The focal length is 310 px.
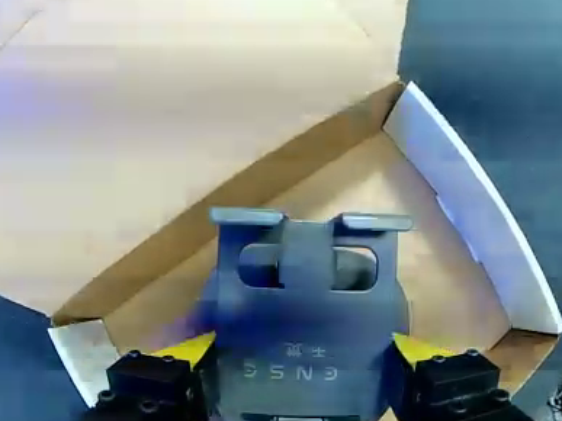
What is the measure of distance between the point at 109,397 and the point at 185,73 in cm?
10.6

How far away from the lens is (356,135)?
0.137 metres

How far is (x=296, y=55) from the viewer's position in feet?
0.347

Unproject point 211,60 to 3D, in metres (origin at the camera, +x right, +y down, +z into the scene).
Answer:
(-0.026, -0.056, 0.102)

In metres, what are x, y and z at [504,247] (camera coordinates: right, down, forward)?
(0.099, 0.016, 0.110)

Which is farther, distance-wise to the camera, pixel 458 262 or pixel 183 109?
pixel 458 262

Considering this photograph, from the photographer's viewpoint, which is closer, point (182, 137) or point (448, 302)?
point (182, 137)

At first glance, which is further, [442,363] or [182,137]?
[182,137]

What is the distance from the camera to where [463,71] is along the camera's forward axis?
0.159 metres

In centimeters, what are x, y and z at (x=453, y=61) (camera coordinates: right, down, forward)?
(11.0, -10.0, 16.1)

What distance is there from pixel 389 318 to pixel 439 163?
7.7cm

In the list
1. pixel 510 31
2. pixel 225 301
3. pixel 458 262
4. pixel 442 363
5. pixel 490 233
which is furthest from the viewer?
pixel 510 31

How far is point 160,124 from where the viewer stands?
10.2cm

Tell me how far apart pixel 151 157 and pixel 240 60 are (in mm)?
48

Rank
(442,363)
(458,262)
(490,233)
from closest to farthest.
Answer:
(442,363)
(490,233)
(458,262)

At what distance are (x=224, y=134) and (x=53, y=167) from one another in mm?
71

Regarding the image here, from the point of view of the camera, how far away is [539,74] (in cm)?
16.0

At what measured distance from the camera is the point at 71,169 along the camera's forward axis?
3.84 inches

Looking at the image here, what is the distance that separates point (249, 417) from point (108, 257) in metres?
0.077

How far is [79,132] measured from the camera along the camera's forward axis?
9.7 cm

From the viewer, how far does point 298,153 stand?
0.120 m

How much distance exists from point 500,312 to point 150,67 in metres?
0.204

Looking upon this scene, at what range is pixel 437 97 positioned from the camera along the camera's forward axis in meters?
0.155
